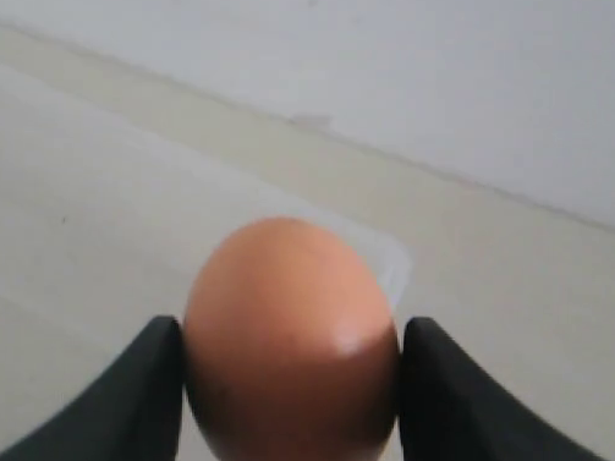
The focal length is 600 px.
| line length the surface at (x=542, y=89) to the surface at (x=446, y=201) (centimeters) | 6.7 |
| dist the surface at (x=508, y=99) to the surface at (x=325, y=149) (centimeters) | 8.8 |
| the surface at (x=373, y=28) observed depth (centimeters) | 24.5 |
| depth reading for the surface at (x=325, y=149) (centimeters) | 29.5 |
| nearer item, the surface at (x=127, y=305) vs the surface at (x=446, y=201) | surface at (x=127, y=305) |
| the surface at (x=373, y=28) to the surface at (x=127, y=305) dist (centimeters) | 14.7 |
